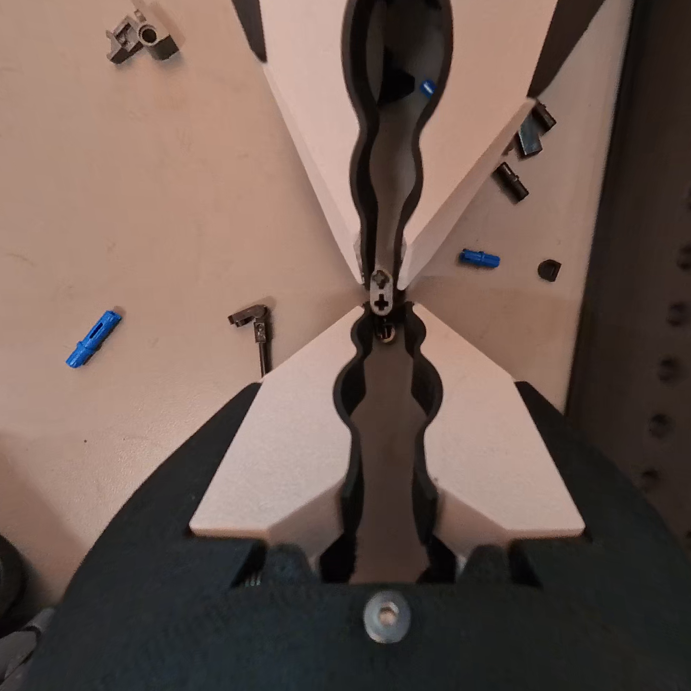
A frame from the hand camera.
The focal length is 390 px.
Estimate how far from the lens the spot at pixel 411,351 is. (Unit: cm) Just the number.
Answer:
12.6
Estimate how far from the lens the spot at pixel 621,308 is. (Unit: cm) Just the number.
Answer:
13.8
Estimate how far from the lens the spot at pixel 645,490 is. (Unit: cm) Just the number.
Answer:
13.6
